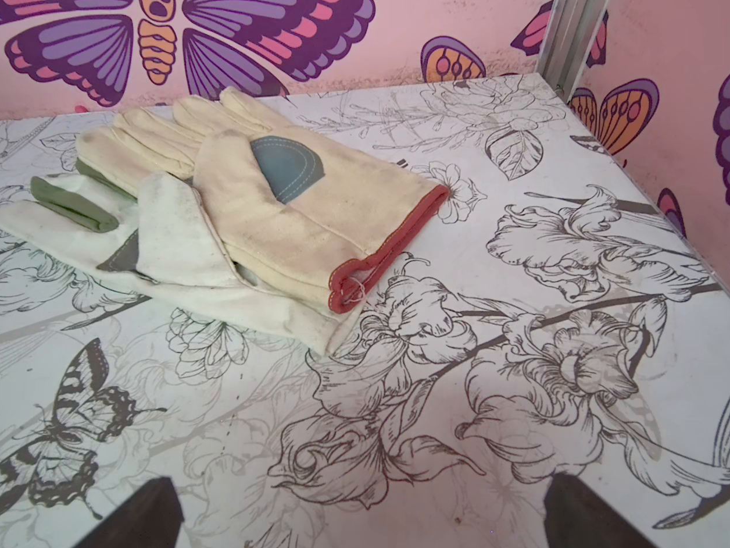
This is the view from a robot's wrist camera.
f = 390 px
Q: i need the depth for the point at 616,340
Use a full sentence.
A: From the lens, the point at 616,340 is about 210 mm away.
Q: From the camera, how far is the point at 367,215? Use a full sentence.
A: From the viewpoint of this photo, the point at 367,215 is 258 mm away.
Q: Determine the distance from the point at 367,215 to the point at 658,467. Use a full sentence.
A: From the point at 367,215 to the point at 658,467 it is 191 mm.
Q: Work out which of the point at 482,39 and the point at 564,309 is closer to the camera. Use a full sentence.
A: Looking at the point at 482,39 and the point at 564,309, the camera sits closer to the point at 564,309.
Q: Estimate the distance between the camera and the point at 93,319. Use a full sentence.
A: Seen from the camera, the point at 93,319 lies at a depth of 224 mm.
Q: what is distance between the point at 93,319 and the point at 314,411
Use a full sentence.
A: As the crow flies, the point at 93,319 to the point at 314,411 is 142 mm.
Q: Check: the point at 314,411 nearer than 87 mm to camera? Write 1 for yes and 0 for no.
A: 0
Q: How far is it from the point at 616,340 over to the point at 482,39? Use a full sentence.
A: The estimated distance from the point at 482,39 to the point at 616,340 is 336 mm.
